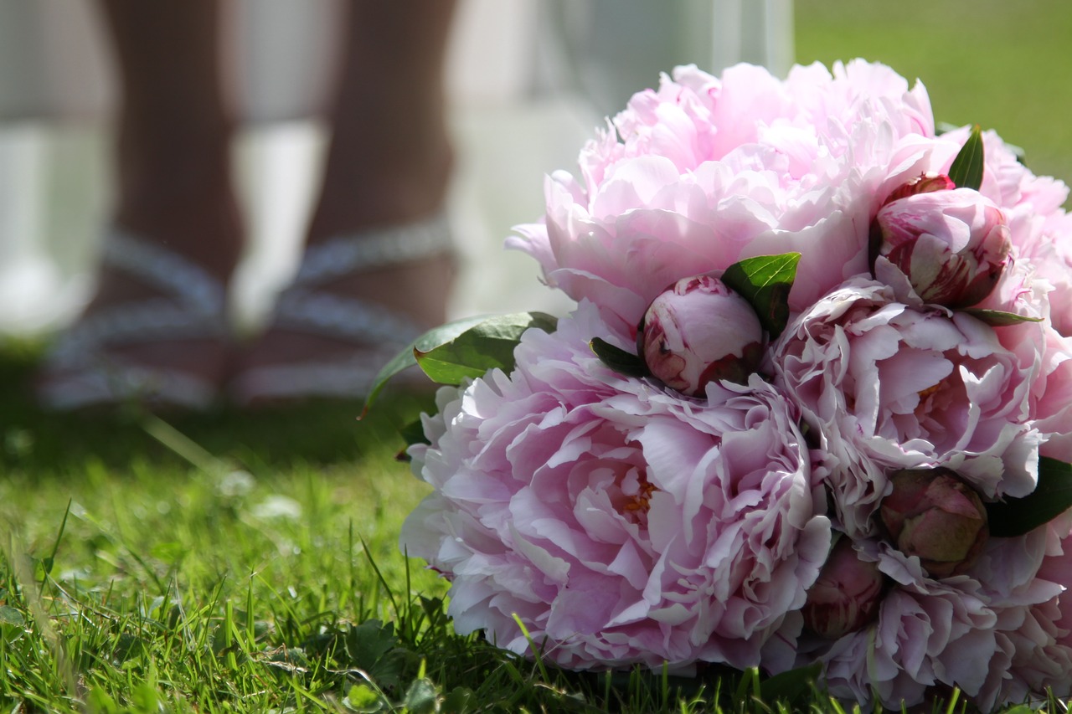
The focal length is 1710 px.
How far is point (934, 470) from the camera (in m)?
0.446
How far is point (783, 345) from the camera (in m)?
0.456
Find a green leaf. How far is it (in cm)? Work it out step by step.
Pixel: (442, 340)
Endpoints: (364, 400), (544, 314)
Apparent span = √((544 - 364)² + (400 - 314)²) = 199 px
Real span ≈ 5.8 cm
Depth = focal length × real span / apparent span = 1710 × 5.8 / 199 = 49.8 cm
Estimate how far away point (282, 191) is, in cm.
120.8
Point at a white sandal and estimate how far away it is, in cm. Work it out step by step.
Pixel: (344, 315)
Endpoints: (248, 403), (440, 213)
Apparent span = √((440 - 248)² + (403 - 213)²) = 270 px
Real span ≈ 15.5 cm
Depth = focal length × real span / apparent span = 1710 × 15.5 / 270 = 98.2 cm
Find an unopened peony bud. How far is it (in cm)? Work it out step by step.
Pixel: (945, 243)
Endpoints: (876, 216), (1003, 268)
Apparent span = √((1003 - 876)² + (268 - 216)²) = 137 px
Real span ≈ 3.6 cm
Depth = focal length × real span / apparent span = 1710 × 3.6 / 137 = 44.9 cm
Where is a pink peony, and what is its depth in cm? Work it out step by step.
Pixel: (732, 182)
Endpoints: (507, 243), (931, 118)
Apparent span = √((931 - 507)² + (243 - 118)²) = 442 px
Real span ≈ 12.2 cm
Depth = focal length × real span / apparent span = 1710 × 12.2 / 442 = 47.2 cm
